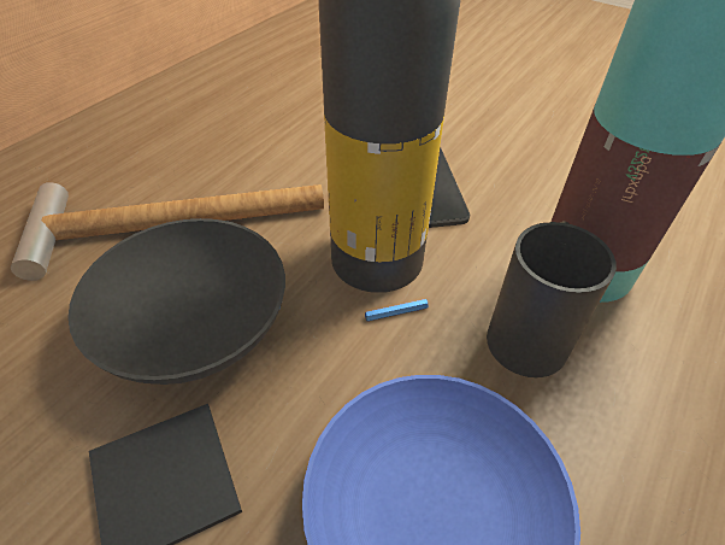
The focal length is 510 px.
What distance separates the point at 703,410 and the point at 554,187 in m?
0.27

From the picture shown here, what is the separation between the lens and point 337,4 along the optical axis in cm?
29.5

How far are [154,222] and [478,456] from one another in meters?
0.36

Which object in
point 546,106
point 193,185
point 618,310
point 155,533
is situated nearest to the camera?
point 155,533

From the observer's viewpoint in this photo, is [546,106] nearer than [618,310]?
No

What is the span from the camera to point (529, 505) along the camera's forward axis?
12.79 inches

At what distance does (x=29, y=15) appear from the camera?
0.57 m

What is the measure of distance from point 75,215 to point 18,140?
0.21 metres

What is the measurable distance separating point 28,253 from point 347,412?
32.3 centimetres

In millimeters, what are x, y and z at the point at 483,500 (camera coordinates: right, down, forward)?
(79, 150, 334)

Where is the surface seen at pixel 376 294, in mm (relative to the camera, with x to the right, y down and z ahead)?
(12, 20, 458)

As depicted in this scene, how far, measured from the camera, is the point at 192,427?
1.199 ft

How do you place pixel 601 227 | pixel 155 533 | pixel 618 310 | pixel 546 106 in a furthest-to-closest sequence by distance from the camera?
pixel 546 106, pixel 618 310, pixel 601 227, pixel 155 533

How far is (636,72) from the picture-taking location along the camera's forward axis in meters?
0.33

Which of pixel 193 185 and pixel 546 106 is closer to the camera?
pixel 193 185

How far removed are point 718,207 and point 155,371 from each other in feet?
1.89

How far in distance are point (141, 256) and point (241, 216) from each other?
0.348 feet

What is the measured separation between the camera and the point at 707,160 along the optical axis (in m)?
0.35

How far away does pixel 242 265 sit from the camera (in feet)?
1.50

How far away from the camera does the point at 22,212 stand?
527 mm

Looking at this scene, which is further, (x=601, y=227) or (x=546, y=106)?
(x=546, y=106)

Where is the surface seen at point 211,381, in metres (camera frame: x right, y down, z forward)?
(-0.117, 0.085, 0.397)

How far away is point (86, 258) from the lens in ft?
1.59
